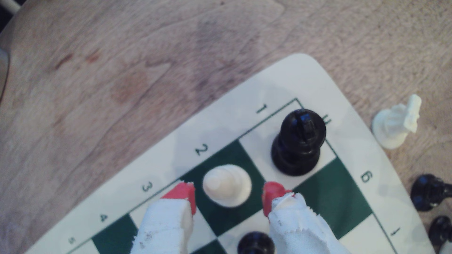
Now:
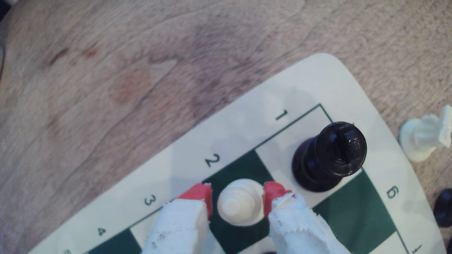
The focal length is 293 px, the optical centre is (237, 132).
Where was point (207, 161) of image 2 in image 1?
[197, 150]
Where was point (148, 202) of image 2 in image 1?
[146, 189]
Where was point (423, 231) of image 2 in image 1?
[401, 214]
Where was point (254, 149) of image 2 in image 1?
[238, 139]
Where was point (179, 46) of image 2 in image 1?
[172, 51]
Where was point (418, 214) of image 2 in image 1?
[394, 198]
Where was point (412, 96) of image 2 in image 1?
[385, 89]
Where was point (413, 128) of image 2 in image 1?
[383, 117]
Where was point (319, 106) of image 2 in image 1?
[295, 100]
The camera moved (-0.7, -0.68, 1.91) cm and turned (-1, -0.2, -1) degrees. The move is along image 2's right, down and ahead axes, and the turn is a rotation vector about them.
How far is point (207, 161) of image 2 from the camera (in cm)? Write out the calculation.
Match in image 1: (197, 150)
Lens distortion: small
Without the rotation = (197, 150) rotated by (1, 0.2, 1) degrees = (198, 144)
Parallax in y = 144 - 161 = -17 px
Pixels from centre = 144 - 132 = 12 px
Depth = (focal length * move down - pixels from centre * move ahead) / parallax = (293 * (-0.68) - 12 * 1.91) / (-17) = (-199.24 - 22.92) / (-17) = -222.16 / (-17) = 13.1 cm
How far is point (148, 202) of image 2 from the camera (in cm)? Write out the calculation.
Match in image 1: (146, 189)
Lens distortion: too large to triangulate
Depth by eye ≈ 13.6 cm
